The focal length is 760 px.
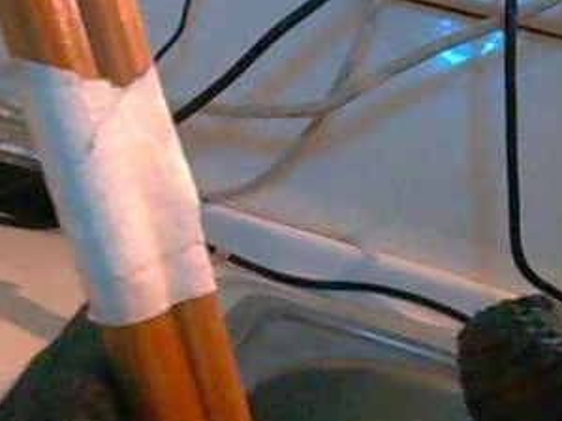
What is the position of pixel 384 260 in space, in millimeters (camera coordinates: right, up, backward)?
(68, -33, -501)

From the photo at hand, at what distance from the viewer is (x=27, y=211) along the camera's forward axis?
1.580 ft

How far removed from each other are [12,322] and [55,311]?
3.1 centimetres

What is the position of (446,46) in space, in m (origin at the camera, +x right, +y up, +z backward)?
(0.091, 0.090, -0.425)

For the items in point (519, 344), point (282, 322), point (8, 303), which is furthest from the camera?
point (282, 322)

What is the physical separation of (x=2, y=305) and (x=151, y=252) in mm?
287

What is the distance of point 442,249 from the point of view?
0.499m

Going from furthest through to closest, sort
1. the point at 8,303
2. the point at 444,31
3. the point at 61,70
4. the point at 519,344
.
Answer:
the point at 444,31 → the point at 8,303 → the point at 519,344 → the point at 61,70

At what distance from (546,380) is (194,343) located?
0.038m

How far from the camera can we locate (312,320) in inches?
16.75

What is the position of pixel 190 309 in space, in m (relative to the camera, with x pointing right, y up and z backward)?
(-0.009, -0.010, -0.073)

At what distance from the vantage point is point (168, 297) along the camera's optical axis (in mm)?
72

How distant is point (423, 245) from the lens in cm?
50.1

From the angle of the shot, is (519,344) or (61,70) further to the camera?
(519,344)

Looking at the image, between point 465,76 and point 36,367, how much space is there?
434 millimetres

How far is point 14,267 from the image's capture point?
0.391 m

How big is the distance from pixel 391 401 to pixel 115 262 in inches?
13.79

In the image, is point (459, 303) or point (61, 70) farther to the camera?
point (459, 303)

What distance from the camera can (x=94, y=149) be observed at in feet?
0.223

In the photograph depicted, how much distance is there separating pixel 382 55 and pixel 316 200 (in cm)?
10.2

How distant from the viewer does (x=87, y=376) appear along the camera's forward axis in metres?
0.076

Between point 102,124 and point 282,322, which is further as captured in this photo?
point 282,322

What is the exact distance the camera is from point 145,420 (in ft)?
0.243
